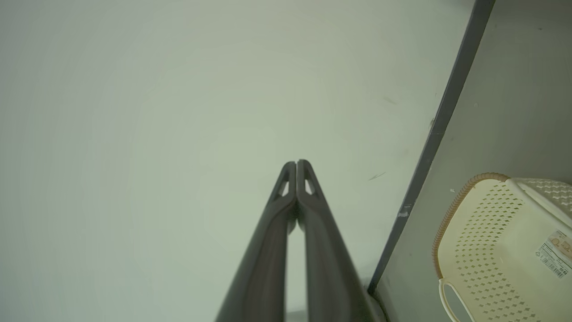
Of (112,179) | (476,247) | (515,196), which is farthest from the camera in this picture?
(112,179)

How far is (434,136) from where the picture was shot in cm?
62.5

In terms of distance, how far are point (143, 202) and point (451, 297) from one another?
94.3 centimetres

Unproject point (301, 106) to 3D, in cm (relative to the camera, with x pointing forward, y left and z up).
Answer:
(53.1, -3.9, 12.6)

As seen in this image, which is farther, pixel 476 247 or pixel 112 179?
pixel 112 179

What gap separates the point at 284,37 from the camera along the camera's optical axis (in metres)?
0.438

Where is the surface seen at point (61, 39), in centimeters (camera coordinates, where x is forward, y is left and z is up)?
(38.9, 41.8, 22.3)

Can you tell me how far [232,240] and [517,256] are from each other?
0.773m

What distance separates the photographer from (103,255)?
0.768 meters

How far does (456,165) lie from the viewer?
0.586 metres

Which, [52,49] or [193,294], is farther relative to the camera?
[193,294]

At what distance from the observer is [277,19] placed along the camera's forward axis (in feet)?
1.373

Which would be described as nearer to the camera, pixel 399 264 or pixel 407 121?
pixel 407 121

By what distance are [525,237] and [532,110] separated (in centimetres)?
24.4

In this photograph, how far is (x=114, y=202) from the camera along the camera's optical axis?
635mm

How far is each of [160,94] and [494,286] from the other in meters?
0.806

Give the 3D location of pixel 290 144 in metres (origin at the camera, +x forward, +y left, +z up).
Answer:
(0.591, -0.014, 0.038)

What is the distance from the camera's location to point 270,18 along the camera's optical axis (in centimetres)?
41.6

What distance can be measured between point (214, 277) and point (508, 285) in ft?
3.132

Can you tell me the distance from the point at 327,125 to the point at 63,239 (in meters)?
0.920

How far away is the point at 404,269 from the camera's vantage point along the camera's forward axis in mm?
876

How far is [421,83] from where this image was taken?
1.742 ft

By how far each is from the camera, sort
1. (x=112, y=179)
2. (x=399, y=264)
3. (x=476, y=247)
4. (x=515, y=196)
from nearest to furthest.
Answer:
(x=515, y=196) < (x=476, y=247) < (x=112, y=179) < (x=399, y=264)
